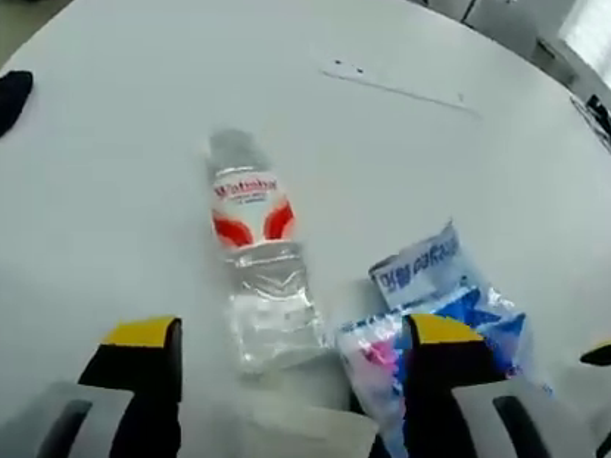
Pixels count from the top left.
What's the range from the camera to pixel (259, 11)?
About 420 mm.
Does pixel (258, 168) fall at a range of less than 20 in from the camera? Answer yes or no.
Yes.
